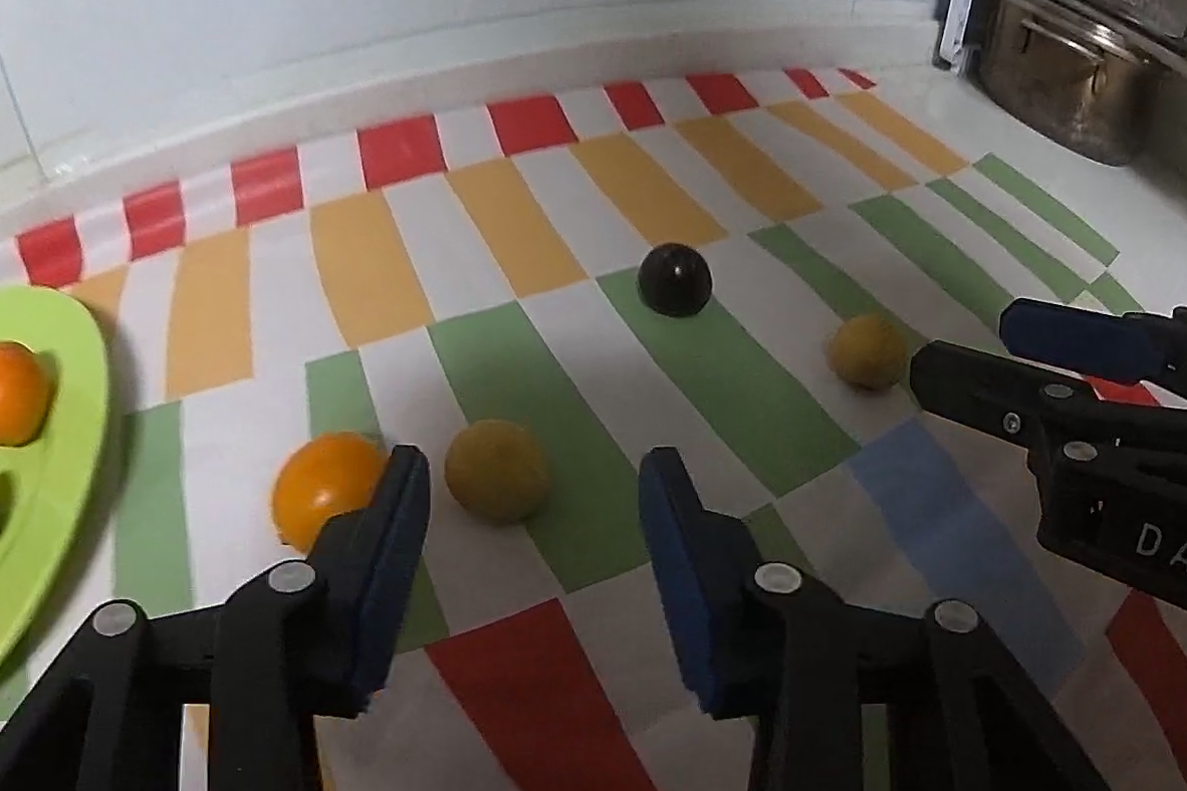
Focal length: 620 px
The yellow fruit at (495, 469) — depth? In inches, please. 6
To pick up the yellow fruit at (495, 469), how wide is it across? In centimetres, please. 3
